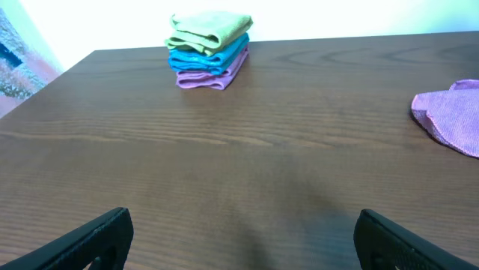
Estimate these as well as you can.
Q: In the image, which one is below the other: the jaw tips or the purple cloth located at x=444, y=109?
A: the jaw tips
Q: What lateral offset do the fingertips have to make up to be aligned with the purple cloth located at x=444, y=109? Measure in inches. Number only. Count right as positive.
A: +10.3
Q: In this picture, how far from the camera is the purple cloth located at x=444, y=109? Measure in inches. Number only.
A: 12.2
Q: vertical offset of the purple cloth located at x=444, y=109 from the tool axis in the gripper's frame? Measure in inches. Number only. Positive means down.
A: +1.3
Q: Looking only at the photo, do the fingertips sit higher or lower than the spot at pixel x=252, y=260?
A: higher
